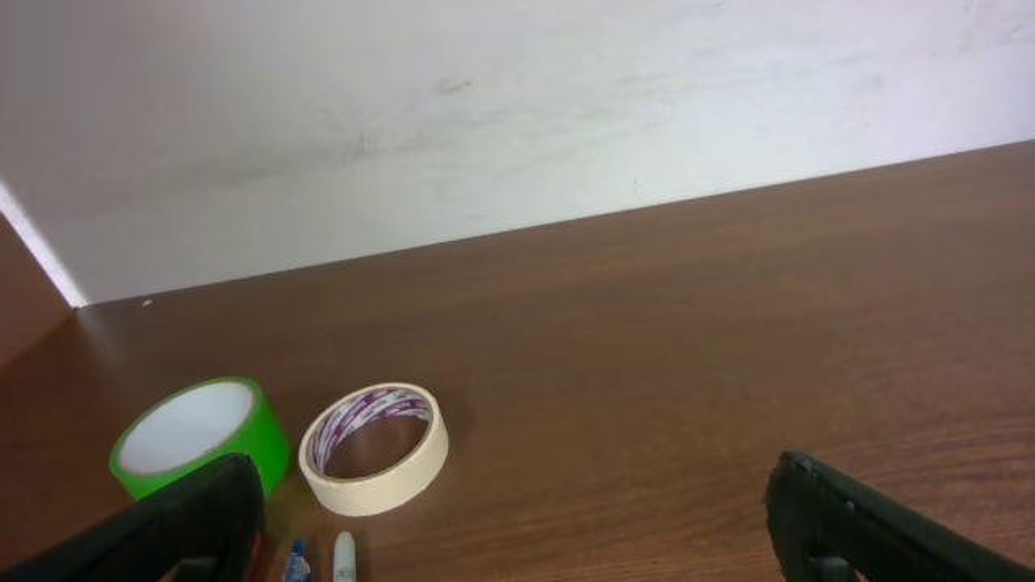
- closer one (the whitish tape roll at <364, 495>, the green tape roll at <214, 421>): whitish tape roll
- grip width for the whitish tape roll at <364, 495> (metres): 0.084
